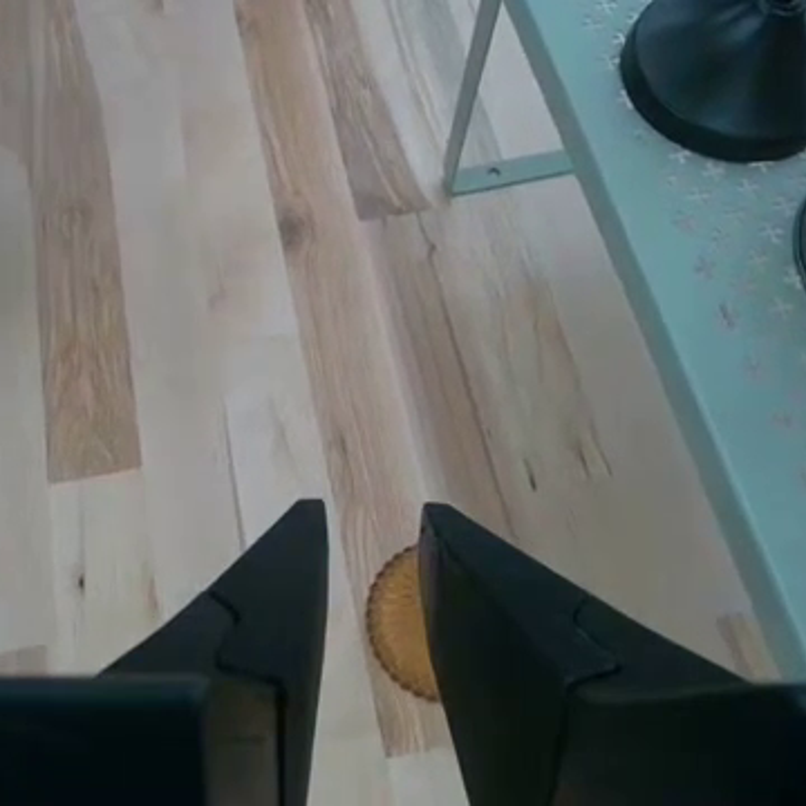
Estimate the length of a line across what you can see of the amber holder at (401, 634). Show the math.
True span ≈ 5.7 cm
Edge pixels: (387, 560), (407, 693)
Span in the image = √((407 − 387)² + (693 − 560)²) = 134 px
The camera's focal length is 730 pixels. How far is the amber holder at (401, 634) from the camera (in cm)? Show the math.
Distance = focal length × true span / span in the image = 730 × 5.7 / 134 = 31.1 cm
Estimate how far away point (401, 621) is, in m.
0.32
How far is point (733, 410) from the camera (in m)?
0.19
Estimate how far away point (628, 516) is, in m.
0.33
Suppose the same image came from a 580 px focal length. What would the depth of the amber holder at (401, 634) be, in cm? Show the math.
Distance = focal length × true span / span in the image = 580 × 5.7 / 134 = 24.7 cm
